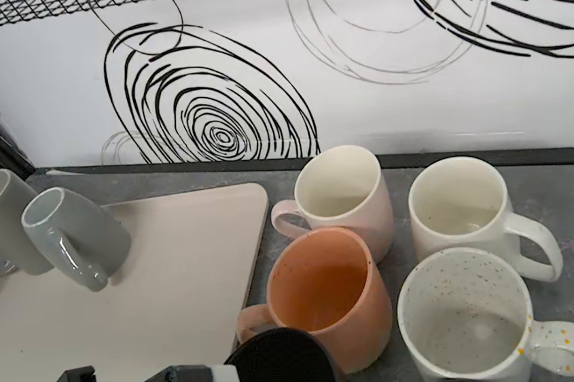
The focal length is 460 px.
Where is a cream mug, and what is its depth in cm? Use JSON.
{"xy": [456, 203], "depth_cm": 41.1}
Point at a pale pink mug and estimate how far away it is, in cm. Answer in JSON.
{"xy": [341, 193], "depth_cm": 44.9}
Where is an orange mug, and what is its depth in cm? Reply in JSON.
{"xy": [327, 300], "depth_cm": 42.4}
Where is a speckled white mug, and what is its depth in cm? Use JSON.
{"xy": [464, 316], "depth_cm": 38.6}
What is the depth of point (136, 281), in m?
0.544
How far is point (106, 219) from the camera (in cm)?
56.1
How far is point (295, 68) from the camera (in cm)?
53.5
